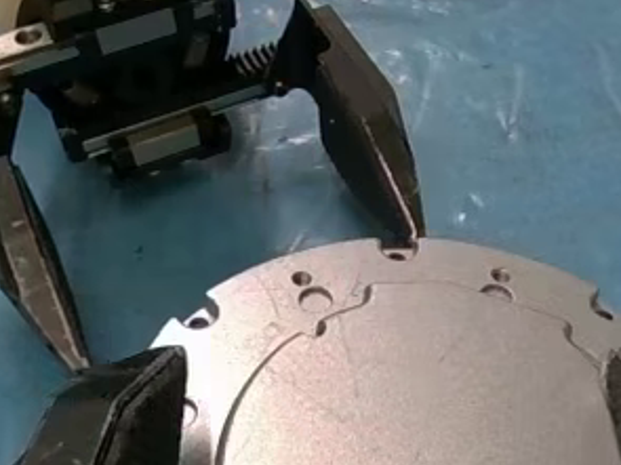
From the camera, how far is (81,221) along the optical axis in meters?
0.24

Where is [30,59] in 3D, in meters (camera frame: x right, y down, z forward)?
(-0.065, -0.040, 0.194)

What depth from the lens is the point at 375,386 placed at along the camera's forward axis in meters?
0.10

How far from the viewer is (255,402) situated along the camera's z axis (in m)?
0.10

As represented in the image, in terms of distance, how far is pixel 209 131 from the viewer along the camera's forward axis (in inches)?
9.11

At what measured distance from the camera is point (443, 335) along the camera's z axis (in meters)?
0.11

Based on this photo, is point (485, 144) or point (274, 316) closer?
point (274, 316)

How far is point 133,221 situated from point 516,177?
109mm

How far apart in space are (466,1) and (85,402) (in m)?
0.27

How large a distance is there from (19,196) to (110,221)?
0.05 metres

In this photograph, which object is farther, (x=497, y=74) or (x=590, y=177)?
(x=497, y=74)

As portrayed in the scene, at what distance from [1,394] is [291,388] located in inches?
4.79

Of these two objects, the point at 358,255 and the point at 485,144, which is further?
the point at 485,144

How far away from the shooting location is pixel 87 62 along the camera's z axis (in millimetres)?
199

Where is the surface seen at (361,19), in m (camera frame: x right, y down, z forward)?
(0.019, -0.078, 0.314)

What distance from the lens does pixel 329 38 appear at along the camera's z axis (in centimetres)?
21.1

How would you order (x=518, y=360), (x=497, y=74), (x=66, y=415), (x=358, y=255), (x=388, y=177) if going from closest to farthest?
(x=66, y=415), (x=518, y=360), (x=358, y=255), (x=388, y=177), (x=497, y=74)

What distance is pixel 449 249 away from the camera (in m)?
0.12

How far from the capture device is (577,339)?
10.9 centimetres

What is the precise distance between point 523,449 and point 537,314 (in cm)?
2.1

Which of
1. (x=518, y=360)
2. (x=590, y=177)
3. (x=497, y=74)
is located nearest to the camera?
(x=518, y=360)

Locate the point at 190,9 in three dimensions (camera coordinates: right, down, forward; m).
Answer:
(-0.028, -0.052, 0.198)

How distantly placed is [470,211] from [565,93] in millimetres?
66
